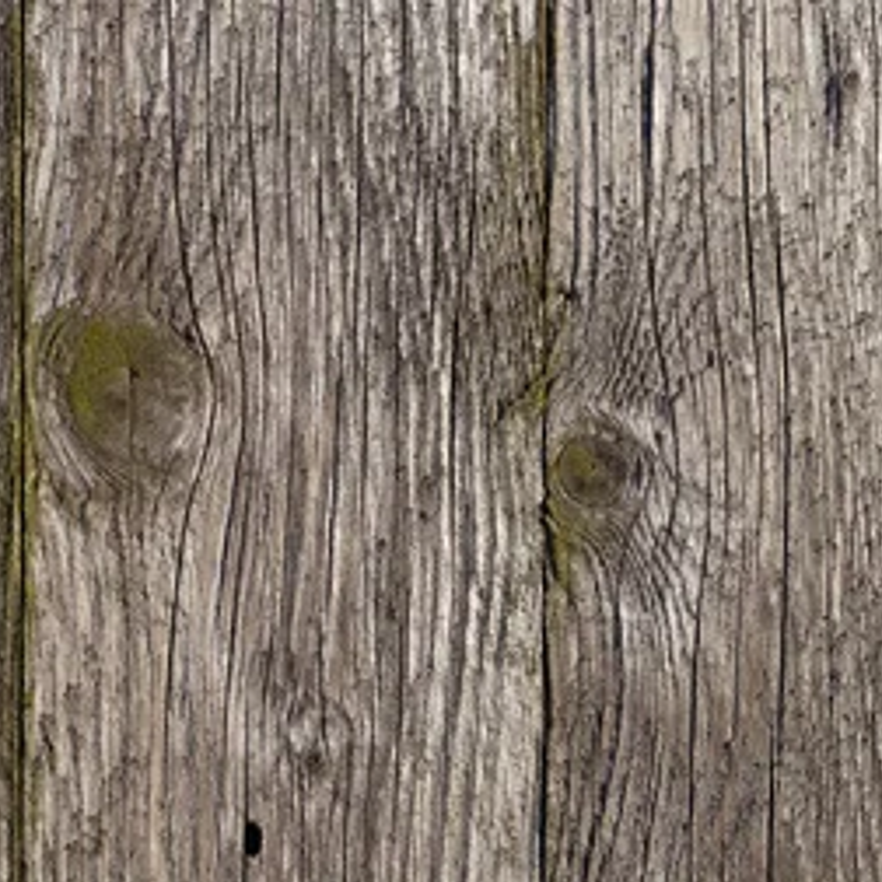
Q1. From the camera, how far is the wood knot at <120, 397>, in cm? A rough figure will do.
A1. 78 centimeters.

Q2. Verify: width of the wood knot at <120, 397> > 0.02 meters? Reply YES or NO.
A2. YES.

